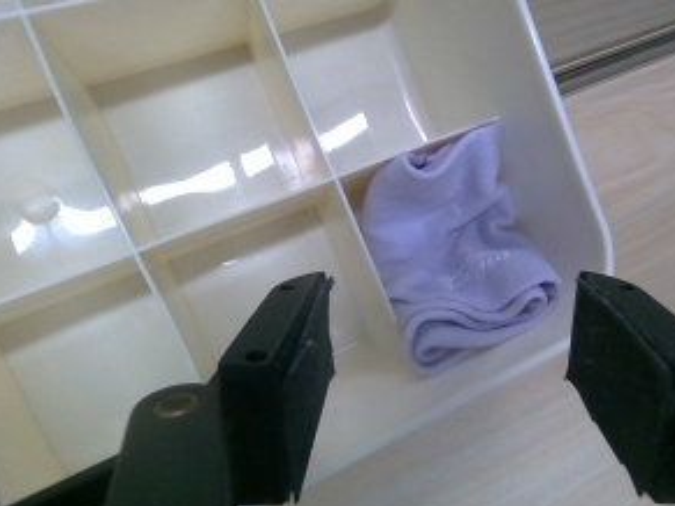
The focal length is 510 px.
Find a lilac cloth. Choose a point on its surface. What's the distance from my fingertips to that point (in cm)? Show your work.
Where the fingertips would meet: pixel (446, 312), depth: about 11.4 cm
Lilac cloth: pixel (469, 279), depth: about 16.5 cm
Forward = object depth - fingertip depth = 16.5 - 11.4 = 5.1 cm
Right of the fingertips: about 1.2 cm
Down from the fingertips: about -0.7 cm
Total distance = sqrt(forward^2 + right^2 + down^2) = sqrt(5.1^2 + 1.2^2 + (-0.7)^2) = 5.3 cm
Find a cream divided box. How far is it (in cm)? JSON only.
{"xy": [156, 138], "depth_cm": 17.5}
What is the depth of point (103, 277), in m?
0.150
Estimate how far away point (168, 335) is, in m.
0.176
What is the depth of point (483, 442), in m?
0.214
